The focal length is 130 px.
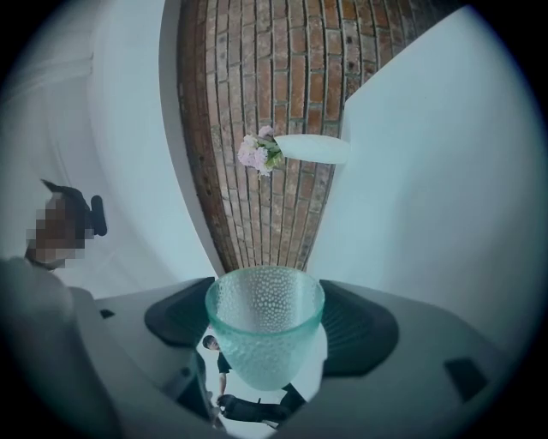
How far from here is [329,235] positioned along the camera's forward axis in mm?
402

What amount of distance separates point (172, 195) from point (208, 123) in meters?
0.416

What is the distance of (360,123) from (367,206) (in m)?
0.188

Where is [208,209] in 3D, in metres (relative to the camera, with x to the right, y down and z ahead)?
(-0.391, -0.063, 0.790)

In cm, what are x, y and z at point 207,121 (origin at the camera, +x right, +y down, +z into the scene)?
(-27.5, -43.8, 46.7)

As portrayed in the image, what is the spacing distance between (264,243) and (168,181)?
645mm

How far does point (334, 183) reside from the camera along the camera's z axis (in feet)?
1.392

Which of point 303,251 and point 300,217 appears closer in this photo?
point 300,217

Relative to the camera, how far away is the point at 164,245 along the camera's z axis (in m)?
1.095

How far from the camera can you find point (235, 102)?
39.6 cm

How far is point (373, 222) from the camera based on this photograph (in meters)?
0.160

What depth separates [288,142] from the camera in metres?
0.309

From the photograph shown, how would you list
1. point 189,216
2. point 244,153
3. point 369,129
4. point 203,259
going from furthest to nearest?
point 203,259 → point 189,216 → point 244,153 → point 369,129

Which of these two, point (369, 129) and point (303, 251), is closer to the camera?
point (369, 129)

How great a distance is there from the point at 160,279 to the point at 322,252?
9.889 ft

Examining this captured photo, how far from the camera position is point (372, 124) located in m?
0.157

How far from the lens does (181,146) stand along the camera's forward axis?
50.8 cm

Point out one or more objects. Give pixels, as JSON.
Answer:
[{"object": "cup", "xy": [265, 326]}]
